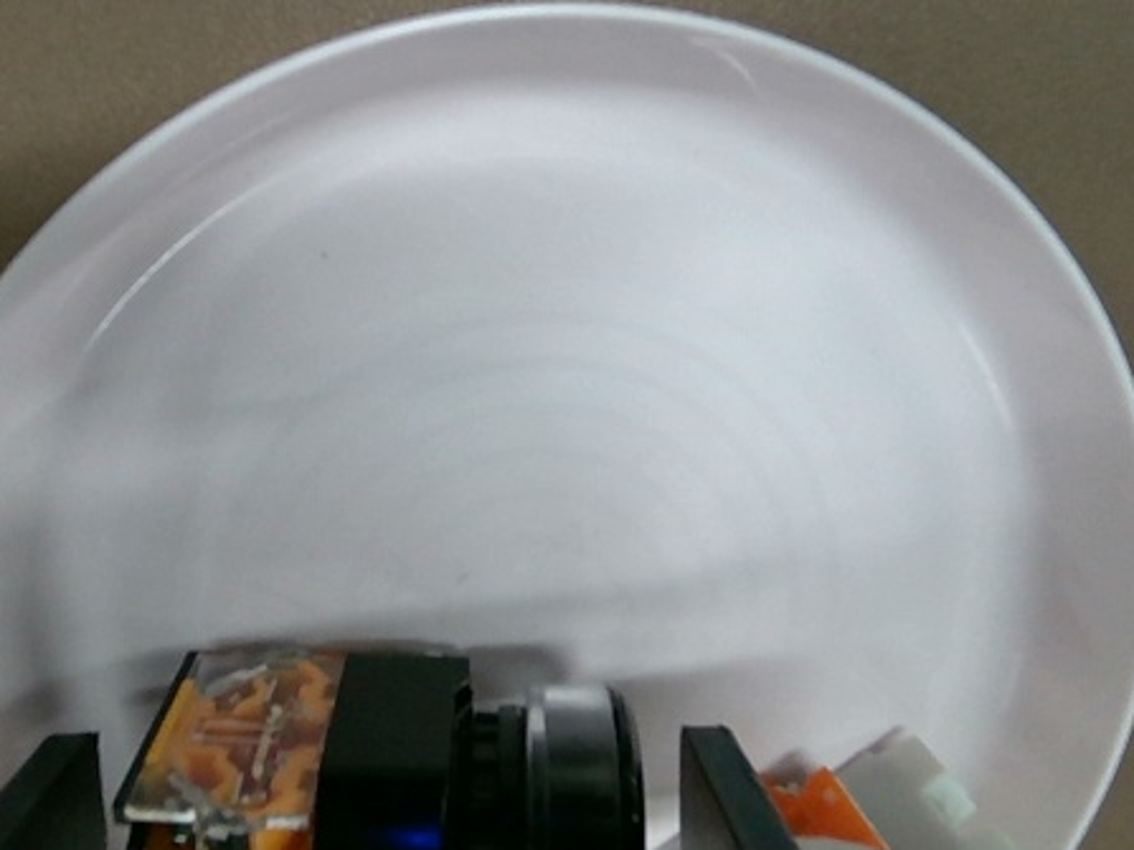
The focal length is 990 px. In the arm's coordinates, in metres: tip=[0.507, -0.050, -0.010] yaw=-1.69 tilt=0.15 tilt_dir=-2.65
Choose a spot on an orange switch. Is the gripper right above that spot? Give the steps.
Orange switch: pixel (323, 808)
Spot straight below the gripper: (389, 747)
Gap right in the image ≈ -0.009 m
Gap up in the image ≈ 0.017 m, ignoring height (the point only appears below the landing spot because of the viewpoint)
Image right, in the arm's axes = (cos(yaw), sin(yaw)) = (cos(-1.69), sin(-1.69)) = (-0.119, -0.993)
Image up, in the arm's axes = (-sin(yaw), cos(yaw)) = (0.993, -0.119)
Move = gap right × image right + gap up × image up = -0.009 × (-0.119, -0.993) + 0.017 × (0.993, -0.119) = (0.018, 0.007) m
New position = tip + move = (0.507, -0.050) + (0.018, 0.007) = (0.525, -0.043) m
Distance to move = √(0.018² + 0.007²) = 0.019 m
Lined up (within 0.02 m)? 0.019 < 0.02, so yes
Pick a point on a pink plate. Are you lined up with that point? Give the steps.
Pink plate: pixel (528, 285)
Spot straight below the gripper: (389, 747)
Gap right in the image ≈ 0.022 m
Gap up in the image ≈ 0.078 m
Image right, in the arm's axes = (cos(yaw), sin(yaw)) = (cos(-1.69), sin(-1.69)) = (-0.119, -0.993)
Image up, in the arm's axes = (-sin(yaw), cos(yaw)) = (0.993, -0.119)
Move = gap right × image right + gap up × image up = 0.022 × (-0.119, -0.993) + 0.078 × (0.993, -0.119) = (0.075, -0.031) m
New position = tip + move = (0.507, -0.050) + (0.075, -0.031) = (0.582, -0.081) m
Distance to move = √(0.075² + (-0.031)²) = 0.081 m
Lined up (within 0.02 m)? 0.081 ≥ 0.02, so no
